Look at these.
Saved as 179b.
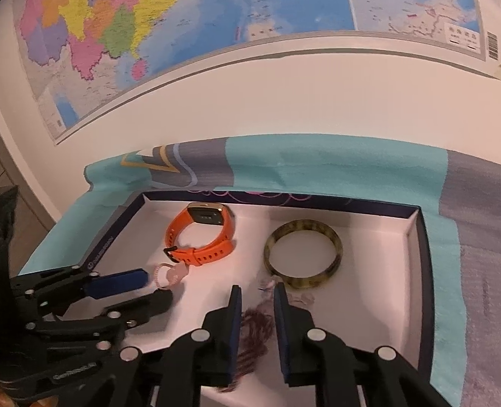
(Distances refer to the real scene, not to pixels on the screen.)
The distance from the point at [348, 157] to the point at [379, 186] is 0.046 meters.
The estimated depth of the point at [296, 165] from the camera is 0.255 meters.
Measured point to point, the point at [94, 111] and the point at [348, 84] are 0.440 meters apart.
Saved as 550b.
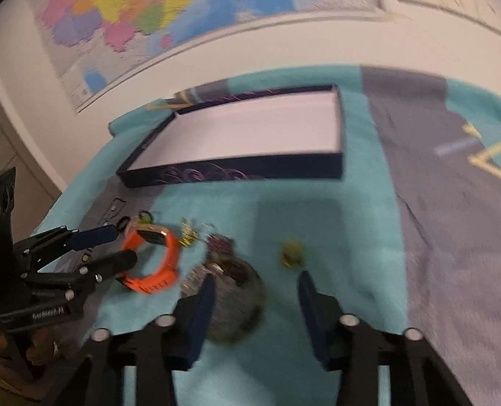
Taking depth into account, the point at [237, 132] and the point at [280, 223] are 0.181 meters apart.
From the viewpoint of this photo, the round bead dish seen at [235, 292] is 0.133 meters away.
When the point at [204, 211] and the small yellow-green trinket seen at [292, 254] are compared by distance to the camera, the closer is the small yellow-green trinket seen at [292, 254].
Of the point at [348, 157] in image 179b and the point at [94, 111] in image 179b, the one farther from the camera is the point at [94, 111] in image 179b.
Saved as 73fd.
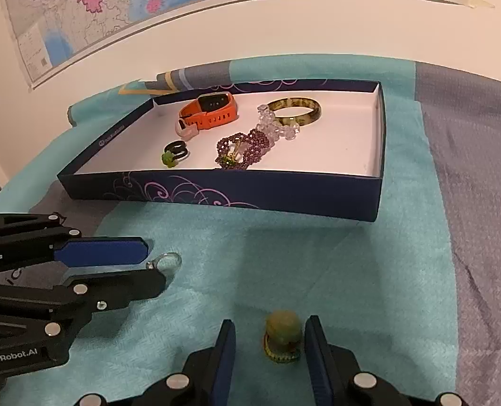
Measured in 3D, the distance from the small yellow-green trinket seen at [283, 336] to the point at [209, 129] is 0.247 meters.
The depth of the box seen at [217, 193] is 0.192 meters.
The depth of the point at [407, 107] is 0.270 meters.
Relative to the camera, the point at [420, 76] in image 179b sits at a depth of 0.150 meters.
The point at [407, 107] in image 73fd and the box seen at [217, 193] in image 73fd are 0.228 meters apart.
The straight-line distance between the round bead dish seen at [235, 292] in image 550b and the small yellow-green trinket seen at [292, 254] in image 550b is 0.047 meters.
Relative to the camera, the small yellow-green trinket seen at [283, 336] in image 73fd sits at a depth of 0.112 meters.
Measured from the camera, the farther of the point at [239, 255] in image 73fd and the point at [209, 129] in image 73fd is the point at [209, 129] in image 73fd.
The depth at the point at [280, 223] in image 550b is 0.179 meters.
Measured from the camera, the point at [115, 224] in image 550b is 0.252 meters away.
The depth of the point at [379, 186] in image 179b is 0.220 meters.
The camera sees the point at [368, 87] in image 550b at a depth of 0.318 meters.
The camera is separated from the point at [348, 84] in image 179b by 0.192 meters.
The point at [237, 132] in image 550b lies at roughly 0.309 meters from the camera.
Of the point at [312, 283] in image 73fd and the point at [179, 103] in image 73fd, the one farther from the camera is the point at [179, 103] in image 73fd.
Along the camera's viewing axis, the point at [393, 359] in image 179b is 0.048 meters out.
